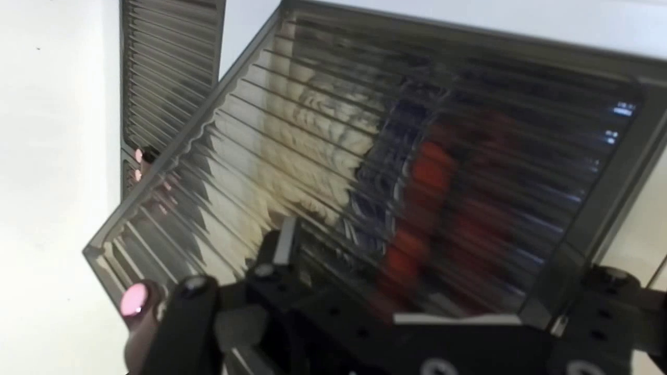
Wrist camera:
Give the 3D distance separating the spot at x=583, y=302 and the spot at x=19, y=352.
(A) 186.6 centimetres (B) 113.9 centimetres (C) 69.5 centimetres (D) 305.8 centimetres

C

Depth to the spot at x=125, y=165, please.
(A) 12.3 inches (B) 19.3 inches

B

